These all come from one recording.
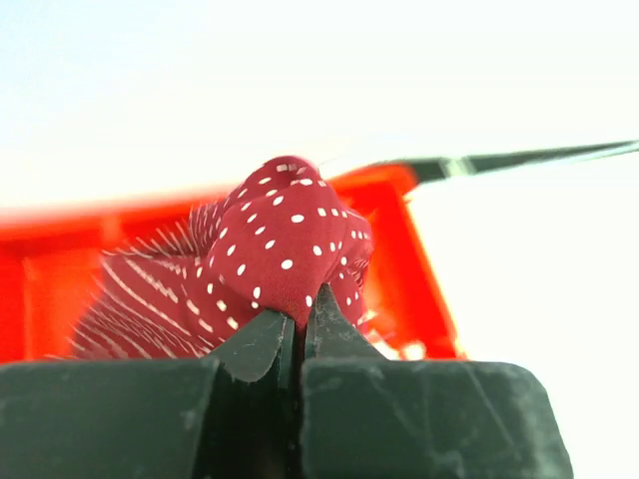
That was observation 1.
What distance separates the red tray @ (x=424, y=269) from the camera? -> The camera is separated from the red tray @ (x=424, y=269) by 17.1 inches.
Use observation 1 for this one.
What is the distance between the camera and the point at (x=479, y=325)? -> The range from the camera to the point at (x=479, y=325) is 19.7 inches.
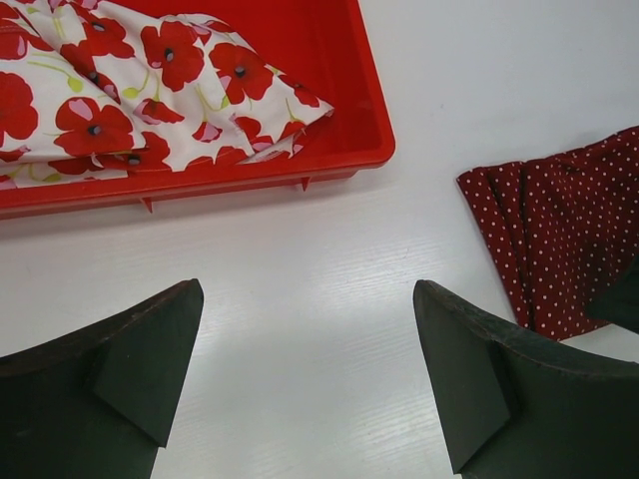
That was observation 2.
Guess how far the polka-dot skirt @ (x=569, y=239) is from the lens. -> From the lens, the polka-dot skirt @ (x=569, y=239) is about 17.1 inches away.
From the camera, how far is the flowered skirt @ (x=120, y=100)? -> In camera coordinates, the flowered skirt @ (x=120, y=100) has a depth of 13.4 inches.
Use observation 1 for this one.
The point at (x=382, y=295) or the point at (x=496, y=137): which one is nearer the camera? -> Of the point at (x=382, y=295) and the point at (x=496, y=137), the one in front from the camera's view is the point at (x=382, y=295).
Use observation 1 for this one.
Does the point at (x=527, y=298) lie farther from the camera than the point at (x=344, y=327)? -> Yes
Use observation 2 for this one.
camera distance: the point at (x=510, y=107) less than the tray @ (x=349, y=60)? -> No
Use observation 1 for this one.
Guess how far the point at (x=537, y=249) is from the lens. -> The image puts the point at (x=537, y=249) at a depth of 22.5 inches.
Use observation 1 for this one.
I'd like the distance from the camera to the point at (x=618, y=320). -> In camera coordinates, the point at (x=618, y=320) has a depth of 21.5 inches.
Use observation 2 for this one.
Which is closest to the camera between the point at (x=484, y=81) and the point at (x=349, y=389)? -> Between the point at (x=484, y=81) and the point at (x=349, y=389), the one more in the foreground is the point at (x=349, y=389).
